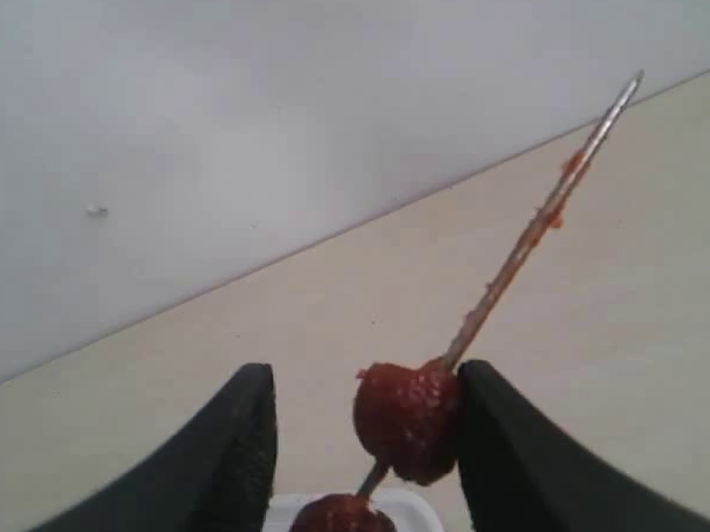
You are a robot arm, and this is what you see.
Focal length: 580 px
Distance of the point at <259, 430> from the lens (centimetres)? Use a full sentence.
The distance between the lens and the point at <259, 430> is 10.4 cm.
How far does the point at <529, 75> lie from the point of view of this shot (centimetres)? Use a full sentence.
Looking through the camera, the point at <529, 75> is about 35.7 cm away.
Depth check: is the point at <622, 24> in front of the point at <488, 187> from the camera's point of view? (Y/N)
Y
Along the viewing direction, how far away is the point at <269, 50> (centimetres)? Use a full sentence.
The range from the camera to the point at <269, 50> is 34.2 cm.
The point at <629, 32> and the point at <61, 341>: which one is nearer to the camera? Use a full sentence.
Of the two, the point at <629, 32> and the point at <61, 341>, the one nearest the camera is the point at <629, 32>.
